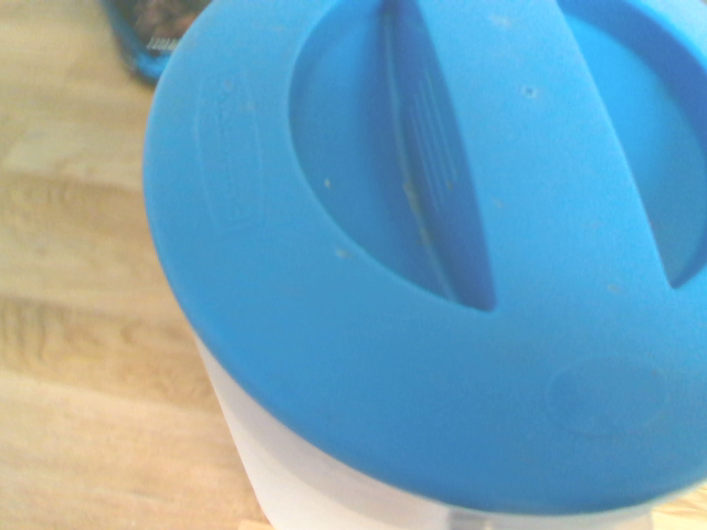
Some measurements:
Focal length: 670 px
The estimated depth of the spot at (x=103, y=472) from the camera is 36.4cm.
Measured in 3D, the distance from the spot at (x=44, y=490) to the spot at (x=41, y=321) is 11.0cm.
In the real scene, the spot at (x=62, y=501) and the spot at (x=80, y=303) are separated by 12.7cm, point to point.
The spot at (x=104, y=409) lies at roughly 38.7cm from the camera.
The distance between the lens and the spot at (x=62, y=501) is 35.5cm.
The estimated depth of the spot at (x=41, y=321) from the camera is 42.3cm.
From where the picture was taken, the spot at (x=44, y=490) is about 35.8cm away.
